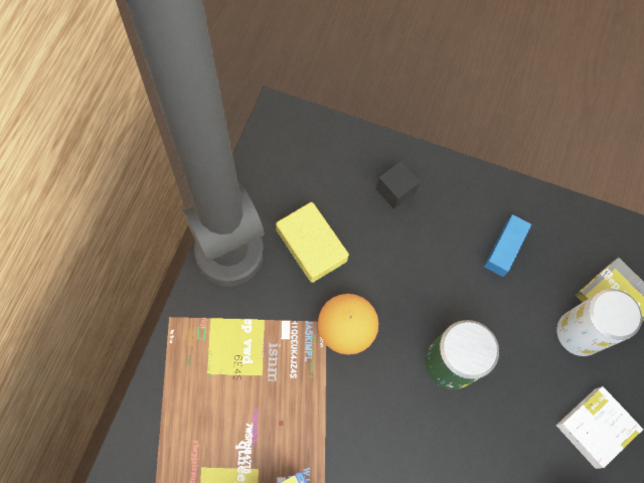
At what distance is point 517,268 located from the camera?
42.23 inches

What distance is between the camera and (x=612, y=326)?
3.033 ft

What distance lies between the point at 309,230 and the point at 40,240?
0.438m

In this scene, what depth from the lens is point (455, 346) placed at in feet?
3.008

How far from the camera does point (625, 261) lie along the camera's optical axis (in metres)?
1.085

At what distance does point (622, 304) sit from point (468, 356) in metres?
0.207

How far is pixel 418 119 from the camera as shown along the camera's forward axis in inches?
84.22

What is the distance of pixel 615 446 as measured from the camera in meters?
0.969

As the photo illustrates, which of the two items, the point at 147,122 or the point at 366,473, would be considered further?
the point at 147,122

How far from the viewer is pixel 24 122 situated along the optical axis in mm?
956

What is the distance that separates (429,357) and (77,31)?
66.9 centimetres

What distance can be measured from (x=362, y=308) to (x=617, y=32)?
172.1 centimetres

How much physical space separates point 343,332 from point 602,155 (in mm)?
1458

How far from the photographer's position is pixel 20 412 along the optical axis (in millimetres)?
1292

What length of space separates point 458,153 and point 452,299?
0.233 meters

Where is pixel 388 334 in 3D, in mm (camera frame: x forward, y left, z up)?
(1030, -94, -131)

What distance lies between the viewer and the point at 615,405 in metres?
0.987

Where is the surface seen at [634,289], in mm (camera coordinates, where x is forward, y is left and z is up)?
(1047, -440, -67)

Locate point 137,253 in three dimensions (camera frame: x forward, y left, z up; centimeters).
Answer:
(163.6, 42.1, -2.6)
